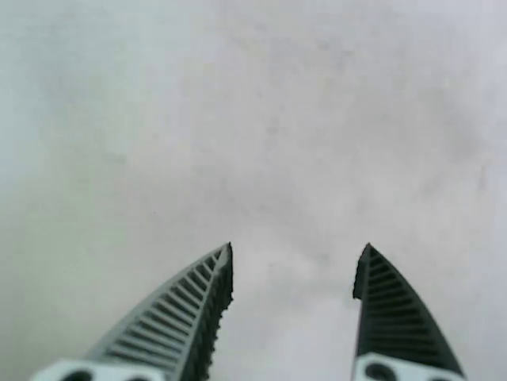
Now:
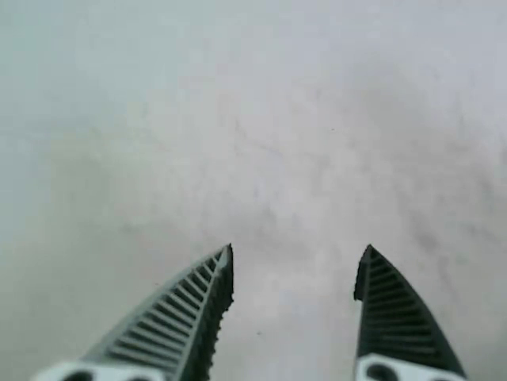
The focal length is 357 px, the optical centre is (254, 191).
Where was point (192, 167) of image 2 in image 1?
[176, 71]
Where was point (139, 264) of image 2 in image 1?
[129, 195]
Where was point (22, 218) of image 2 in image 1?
out of view
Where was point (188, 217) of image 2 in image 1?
[179, 136]
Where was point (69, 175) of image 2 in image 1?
[26, 92]
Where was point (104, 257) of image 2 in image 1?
[89, 189]
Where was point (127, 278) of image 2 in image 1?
[119, 211]
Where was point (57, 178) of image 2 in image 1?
[13, 98]
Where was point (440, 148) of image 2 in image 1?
[494, 25]
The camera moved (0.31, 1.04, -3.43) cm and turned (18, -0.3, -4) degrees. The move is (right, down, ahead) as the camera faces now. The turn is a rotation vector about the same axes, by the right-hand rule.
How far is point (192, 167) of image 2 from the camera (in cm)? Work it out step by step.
Match in image 1: (176, 71)
Lens distortion: small
With the camera's turn undone = (176, 71) rotated by (-18, 0.3, 4) degrees = (186, 183)
Shift in y = 183 - 167 = 16 px
Pixels from centre = 183 - 191 = -8 px
Depth = (focal length × move down - pixels from centre × move ahead) / shift = (357 × 1.04 - (-8) × (-3.43)) / 16 = (371.28 - 27.44) / 16 = 343.84 / 16 = 21.5 cm
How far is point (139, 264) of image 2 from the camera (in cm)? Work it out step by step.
Match in image 1: (129, 195)
Lens distortion: small
With the camera's turn undone = (129, 195) rotated by (-18, 0.3, 4) degrees = (121, 302)
Shift in y = 302 - 264 = 38 px
Pixels from centre = 302 - 191 = 111 px
Depth = (focal length × move down - pixels from centre × move ahead) / shift = (357 × 1.04 - 111 × (-3.43)) / 38 = (371.28 - (-380.73)) / 38 = 752.01 / 38 = 19.8 cm
